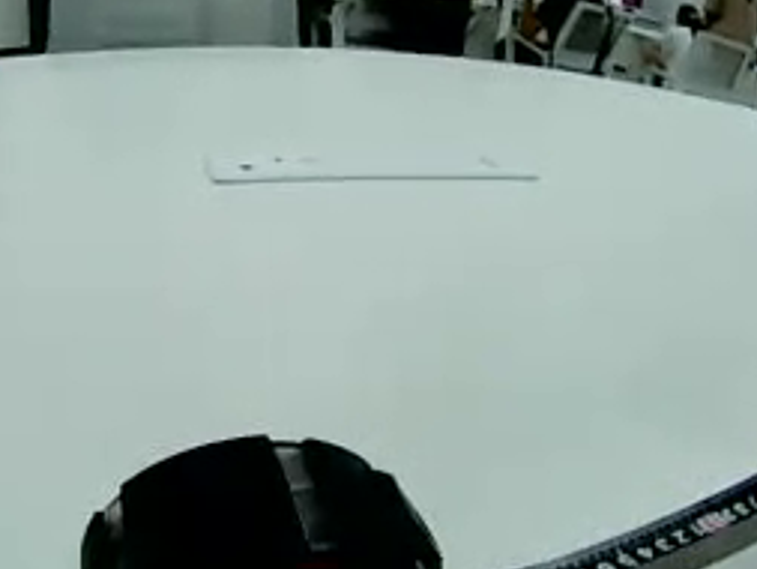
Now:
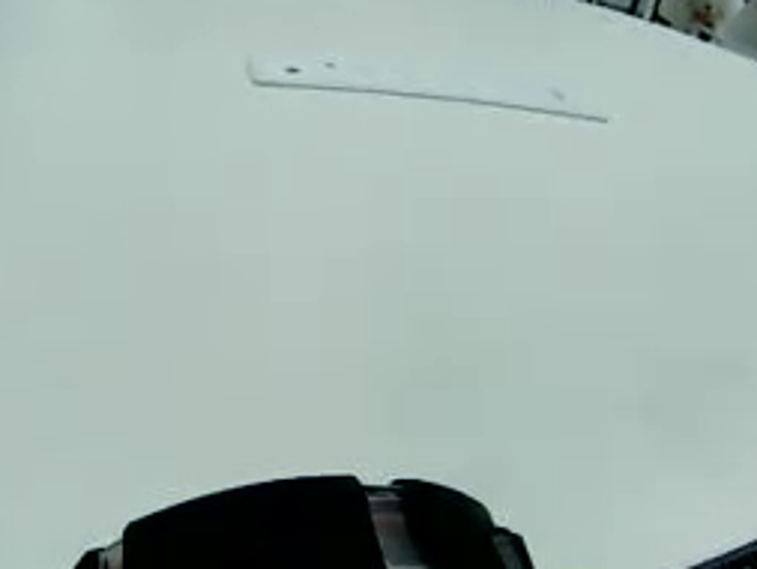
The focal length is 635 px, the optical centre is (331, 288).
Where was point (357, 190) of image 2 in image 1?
[312, 268]
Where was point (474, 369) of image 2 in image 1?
[419, 408]
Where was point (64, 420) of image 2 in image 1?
[75, 473]
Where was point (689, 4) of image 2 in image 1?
[640, 49]
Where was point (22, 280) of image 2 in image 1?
[29, 364]
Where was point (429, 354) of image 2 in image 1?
[379, 399]
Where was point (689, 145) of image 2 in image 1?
[627, 189]
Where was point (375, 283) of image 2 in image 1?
[330, 345]
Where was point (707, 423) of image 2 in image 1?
[639, 432]
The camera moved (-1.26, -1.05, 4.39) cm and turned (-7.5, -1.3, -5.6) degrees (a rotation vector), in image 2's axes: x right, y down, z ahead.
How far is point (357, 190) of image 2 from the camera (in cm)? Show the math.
Same point in image 1: (312, 268)
Lens distortion: small
With the camera's turn undone = (312, 268) rotated by (7.5, 1.3, 5.6) degrees = (332, 183)
Shift in x = 332 - 357 = -25 px
Pixels from centre = 332 - 331 = 1 px
Depth = (focal length · move right - pixels from centre · move ahead) / shift = (635 · (-1.26) - 1 · 4.39) / (-25) = (-800.1 - 4.39) / (-25) = -804.49 / (-25) = 32.2 cm
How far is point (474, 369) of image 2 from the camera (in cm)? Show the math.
Same point in image 1: (419, 408)
Lens distortion: small
With the camera's turn undone = (419, 408) rotated by (7.5, 1.3, 5.6) degrees = (424, 332)
Shift in x = 424 - 474 = -50 px
Pixels from centre = 424 - 331 = 93 px
Depth = (focal length · move right - pixels from centre · move ahead) / shift = (635 · (-1.26) - 93 · 4.39) / (-50) = (-800.1 - 408.27) / (-50) = -1208.37 / (-50) = 24.2 cm
